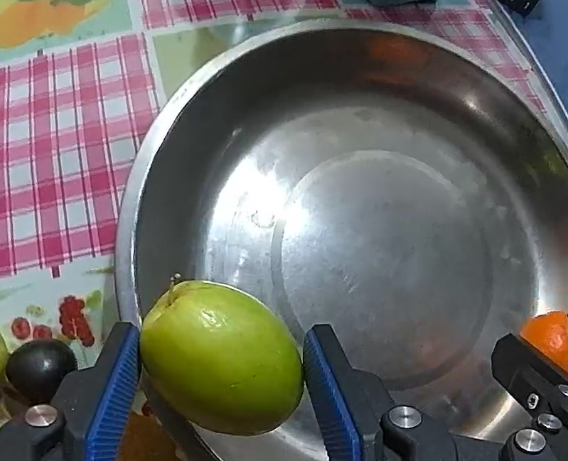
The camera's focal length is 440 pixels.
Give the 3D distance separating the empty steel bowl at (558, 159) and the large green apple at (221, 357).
approx 20.5 cm

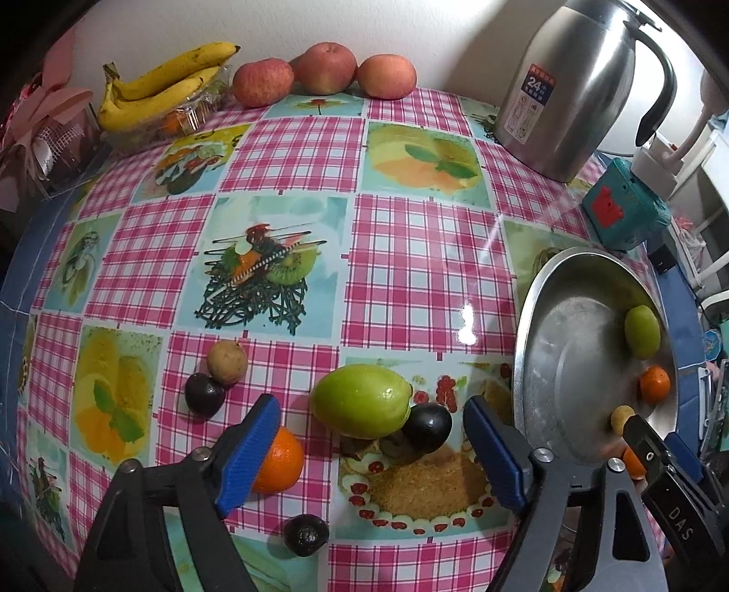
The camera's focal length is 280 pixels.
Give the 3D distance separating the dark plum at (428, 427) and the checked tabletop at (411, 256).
approx 11.3 cm

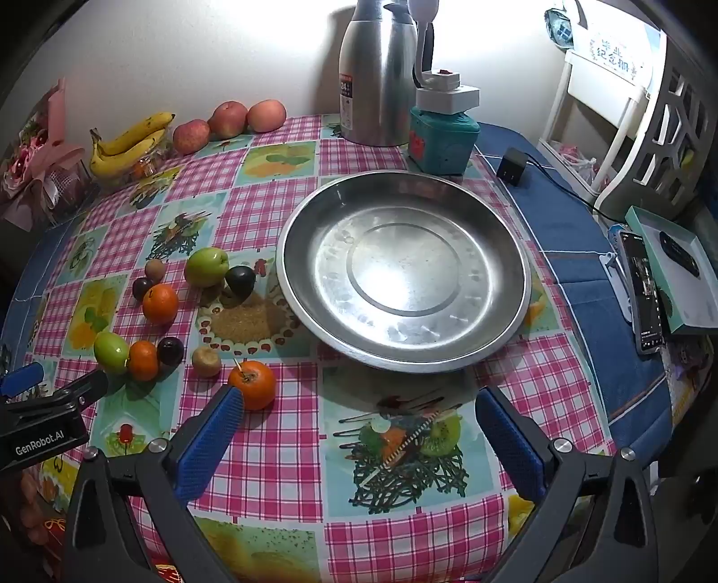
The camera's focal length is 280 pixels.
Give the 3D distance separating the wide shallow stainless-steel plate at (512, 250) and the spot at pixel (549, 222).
approx 14.7 cm

